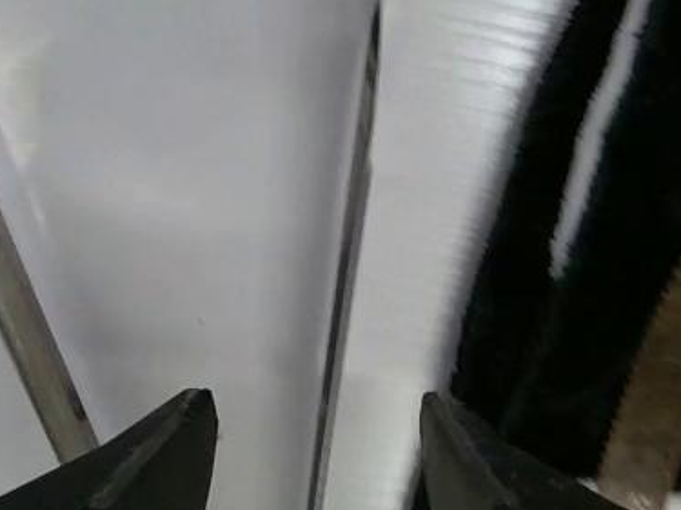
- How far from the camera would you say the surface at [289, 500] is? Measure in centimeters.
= 18.2
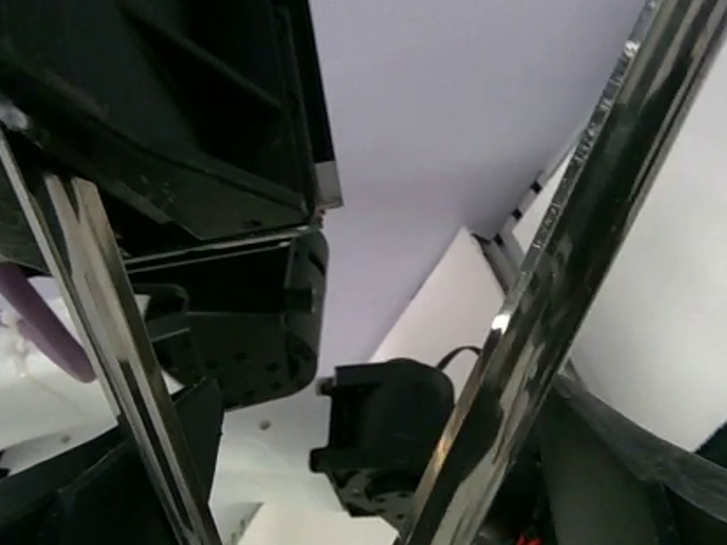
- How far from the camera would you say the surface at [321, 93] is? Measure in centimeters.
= 16.2
